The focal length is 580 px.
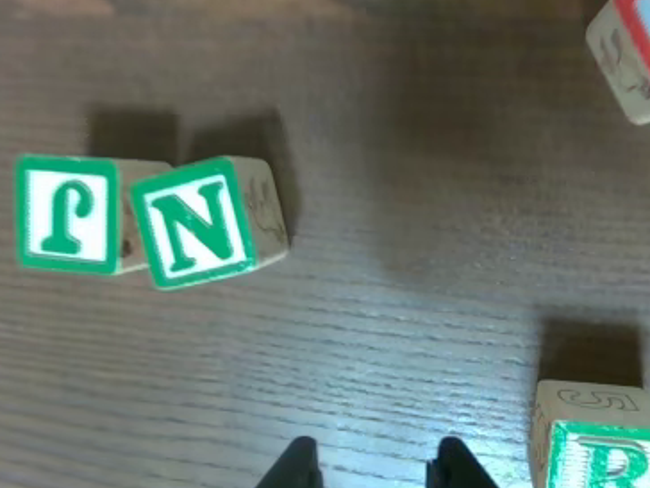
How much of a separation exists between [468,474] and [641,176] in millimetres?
113

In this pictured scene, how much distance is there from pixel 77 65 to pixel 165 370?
9.9 cm

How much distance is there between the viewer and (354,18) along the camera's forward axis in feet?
0.546

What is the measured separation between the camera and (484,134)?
161 millimetres

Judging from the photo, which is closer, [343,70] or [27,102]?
[343,70]

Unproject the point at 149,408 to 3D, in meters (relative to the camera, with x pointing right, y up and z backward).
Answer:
(-0.058, -0.054, -0.194)

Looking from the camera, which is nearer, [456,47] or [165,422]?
[456,47]

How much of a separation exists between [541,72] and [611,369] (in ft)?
0.283

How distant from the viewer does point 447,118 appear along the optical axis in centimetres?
16.3

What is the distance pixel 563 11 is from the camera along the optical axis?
15.3cm

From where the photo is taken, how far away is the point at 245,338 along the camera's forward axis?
184mm

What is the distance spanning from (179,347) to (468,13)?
5.24 inches

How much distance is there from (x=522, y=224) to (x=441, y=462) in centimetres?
9.5

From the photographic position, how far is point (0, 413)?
0.680 ft

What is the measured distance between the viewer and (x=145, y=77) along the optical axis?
0.182m

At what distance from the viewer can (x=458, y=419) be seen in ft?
0.562

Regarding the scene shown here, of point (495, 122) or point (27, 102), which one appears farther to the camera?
point (27, 102)

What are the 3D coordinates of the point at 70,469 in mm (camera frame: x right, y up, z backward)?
(-87, -78, -203)

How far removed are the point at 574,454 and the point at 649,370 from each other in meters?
0.041

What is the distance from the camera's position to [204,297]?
0.609 feet

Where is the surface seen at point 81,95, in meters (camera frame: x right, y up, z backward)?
(-0.075, 0.046, -0.188)
